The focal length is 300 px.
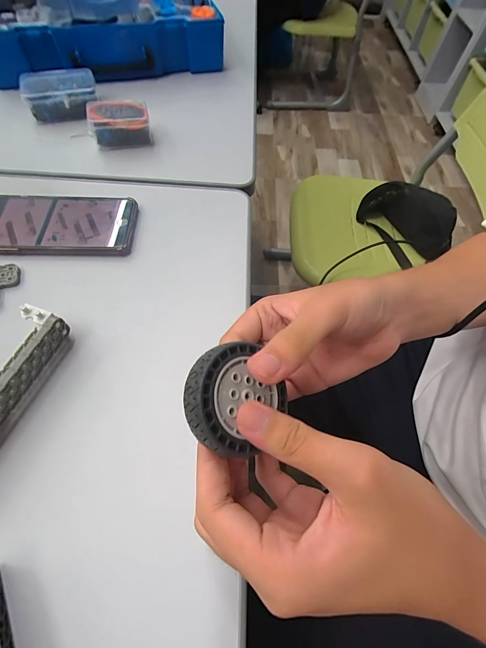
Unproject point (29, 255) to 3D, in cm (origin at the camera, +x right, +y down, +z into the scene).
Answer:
(-21.4, -6.8, 30.4)

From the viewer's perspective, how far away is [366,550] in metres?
0.127

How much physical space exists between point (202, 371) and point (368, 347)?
0.130m

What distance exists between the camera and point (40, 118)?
1.356 feet

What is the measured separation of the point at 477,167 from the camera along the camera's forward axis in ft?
2.187

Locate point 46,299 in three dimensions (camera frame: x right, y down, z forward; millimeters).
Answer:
(-186, -23, 286)

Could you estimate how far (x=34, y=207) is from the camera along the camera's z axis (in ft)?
1.072

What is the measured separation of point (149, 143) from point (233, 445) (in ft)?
1.365

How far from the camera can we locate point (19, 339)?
272 millimetres

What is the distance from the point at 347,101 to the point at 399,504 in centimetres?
190.8

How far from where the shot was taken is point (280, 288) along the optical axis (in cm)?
106.1

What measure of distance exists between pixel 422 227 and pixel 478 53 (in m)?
1.160

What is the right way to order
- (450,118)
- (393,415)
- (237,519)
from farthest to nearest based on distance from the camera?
1. (450,118)
2. (393,415)
3. (237,519)

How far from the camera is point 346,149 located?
143.7cm

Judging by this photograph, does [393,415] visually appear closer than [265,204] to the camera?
Yes

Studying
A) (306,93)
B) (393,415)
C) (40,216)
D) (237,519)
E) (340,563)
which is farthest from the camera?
(306,93)

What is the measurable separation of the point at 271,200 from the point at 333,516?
4.329ft

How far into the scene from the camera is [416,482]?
0.137 m

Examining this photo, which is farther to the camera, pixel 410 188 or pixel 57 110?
pixel 410 188

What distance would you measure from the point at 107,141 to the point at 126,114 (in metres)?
0.044

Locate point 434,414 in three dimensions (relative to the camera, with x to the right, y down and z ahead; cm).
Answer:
(21.3, 10.0, 33.6)

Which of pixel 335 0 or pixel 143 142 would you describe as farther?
pixel 335 0

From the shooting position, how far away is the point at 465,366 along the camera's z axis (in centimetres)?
34.1
